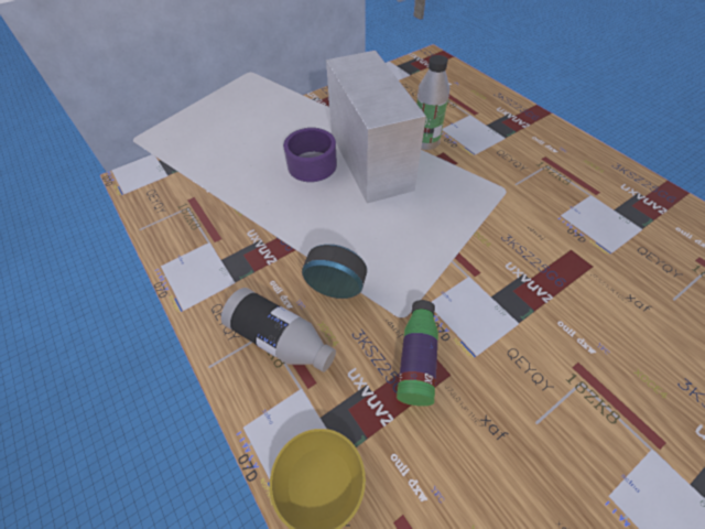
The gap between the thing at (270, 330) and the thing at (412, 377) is 8.0 cm.
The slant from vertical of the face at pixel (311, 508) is 90°.
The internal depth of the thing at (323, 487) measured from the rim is 3.0 cm.
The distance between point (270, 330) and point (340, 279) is 10.9 cm.
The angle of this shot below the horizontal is 54°.
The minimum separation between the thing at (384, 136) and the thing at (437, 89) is 5.0 cm.
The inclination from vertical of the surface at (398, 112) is 90°.
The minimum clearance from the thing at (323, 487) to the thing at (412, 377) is 7.4 cm.
